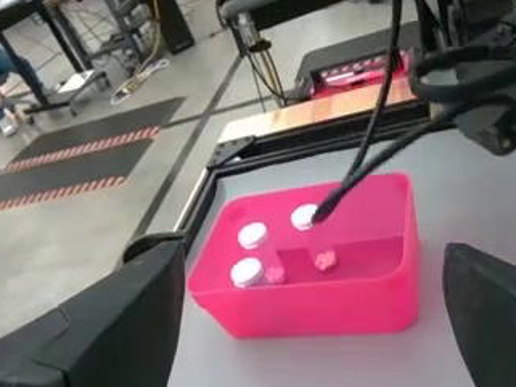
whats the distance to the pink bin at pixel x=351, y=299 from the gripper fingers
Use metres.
0.29 m
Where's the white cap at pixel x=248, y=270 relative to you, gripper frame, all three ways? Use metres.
0.03 m left, 0.17 m down, 0.28 m forward
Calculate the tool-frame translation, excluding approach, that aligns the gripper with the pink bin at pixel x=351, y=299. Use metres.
0.05 m right, 0.16 m down
